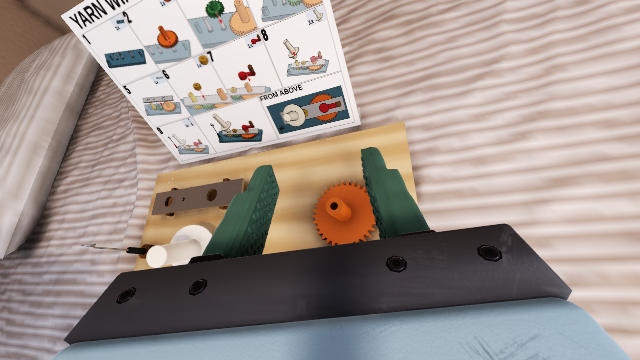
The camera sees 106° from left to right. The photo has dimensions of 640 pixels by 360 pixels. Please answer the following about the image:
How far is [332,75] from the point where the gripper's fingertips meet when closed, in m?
0.273

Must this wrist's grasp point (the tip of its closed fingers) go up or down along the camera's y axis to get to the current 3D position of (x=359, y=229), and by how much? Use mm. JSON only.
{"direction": "down", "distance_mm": 77}

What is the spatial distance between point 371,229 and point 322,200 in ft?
0.291

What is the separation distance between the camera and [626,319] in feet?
0.796

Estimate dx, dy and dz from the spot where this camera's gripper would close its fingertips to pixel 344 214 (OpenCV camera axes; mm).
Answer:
(35, 53, 182)

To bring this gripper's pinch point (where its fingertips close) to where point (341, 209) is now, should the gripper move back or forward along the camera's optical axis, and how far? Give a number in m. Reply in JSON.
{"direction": "forward", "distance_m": 0.166}

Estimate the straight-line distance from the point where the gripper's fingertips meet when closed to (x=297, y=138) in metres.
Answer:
0.320

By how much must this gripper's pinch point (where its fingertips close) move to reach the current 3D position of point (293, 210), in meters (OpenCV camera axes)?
(-0.043, 0.057, 0.256)

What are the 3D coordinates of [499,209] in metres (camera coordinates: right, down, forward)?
(0.229, 0.038, 0.311)

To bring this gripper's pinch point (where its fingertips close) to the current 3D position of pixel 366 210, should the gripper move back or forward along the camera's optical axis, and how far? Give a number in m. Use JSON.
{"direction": "forward", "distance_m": 0.200}

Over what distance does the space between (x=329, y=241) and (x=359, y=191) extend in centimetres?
8.7

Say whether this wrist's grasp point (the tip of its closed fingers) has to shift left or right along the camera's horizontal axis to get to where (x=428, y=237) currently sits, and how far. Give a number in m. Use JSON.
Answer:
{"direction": "right", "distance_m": 0.029}

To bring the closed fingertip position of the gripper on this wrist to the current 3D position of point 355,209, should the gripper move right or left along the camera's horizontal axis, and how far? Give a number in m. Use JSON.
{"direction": "right", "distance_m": 0.053}

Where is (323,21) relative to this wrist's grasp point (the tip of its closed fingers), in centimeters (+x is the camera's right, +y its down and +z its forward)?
(0.6, -21.1, 18.0)

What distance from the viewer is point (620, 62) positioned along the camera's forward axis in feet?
1.030

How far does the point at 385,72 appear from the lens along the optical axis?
0.441m

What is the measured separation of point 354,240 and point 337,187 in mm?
85

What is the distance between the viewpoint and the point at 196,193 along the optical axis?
0.483 m

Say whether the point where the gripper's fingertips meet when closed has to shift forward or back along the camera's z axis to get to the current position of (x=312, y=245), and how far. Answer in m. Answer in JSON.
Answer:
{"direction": "forward", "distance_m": 0.223}

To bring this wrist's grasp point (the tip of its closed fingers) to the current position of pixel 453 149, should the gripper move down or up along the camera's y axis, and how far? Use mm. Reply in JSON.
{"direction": "up", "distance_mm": 38}
